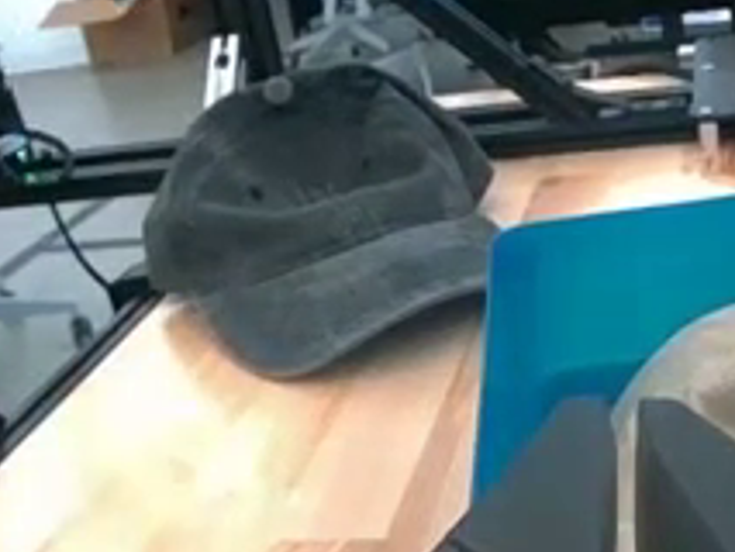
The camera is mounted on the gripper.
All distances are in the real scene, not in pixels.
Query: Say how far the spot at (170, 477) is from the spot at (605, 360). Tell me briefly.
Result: ~0.191 meters
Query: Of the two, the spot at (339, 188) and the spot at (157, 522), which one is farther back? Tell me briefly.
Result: The farther one is the spot at (339, 188).
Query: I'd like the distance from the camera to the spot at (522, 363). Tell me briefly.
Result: Maybe 0.454 meters.
